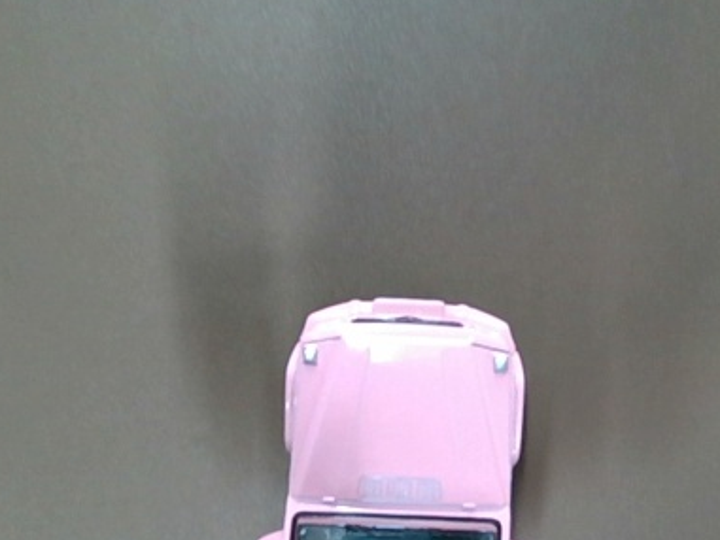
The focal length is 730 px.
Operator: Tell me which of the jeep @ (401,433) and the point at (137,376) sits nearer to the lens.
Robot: Looks like the jeep @ (401,433).
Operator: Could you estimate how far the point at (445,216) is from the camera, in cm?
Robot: About 18 cm from the camera.
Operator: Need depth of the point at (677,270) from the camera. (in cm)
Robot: Close to 17 cm.
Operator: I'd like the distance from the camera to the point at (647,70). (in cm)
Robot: I'd say 17 cm.
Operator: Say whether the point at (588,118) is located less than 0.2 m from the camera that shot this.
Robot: yep
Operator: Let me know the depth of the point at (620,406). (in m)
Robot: Maybe 0.17 m.
